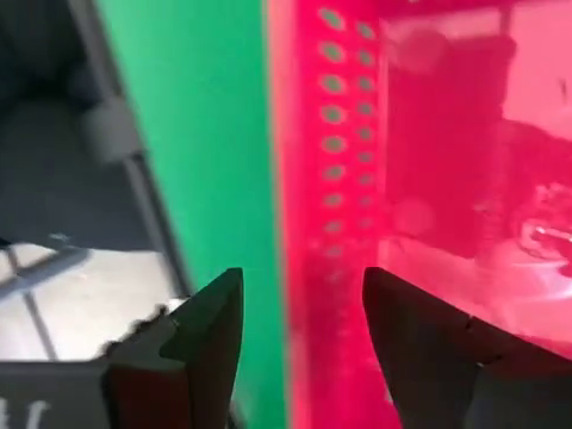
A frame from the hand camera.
[request] Does the photo show a red basket?
[reply] yes
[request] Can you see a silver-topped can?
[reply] no
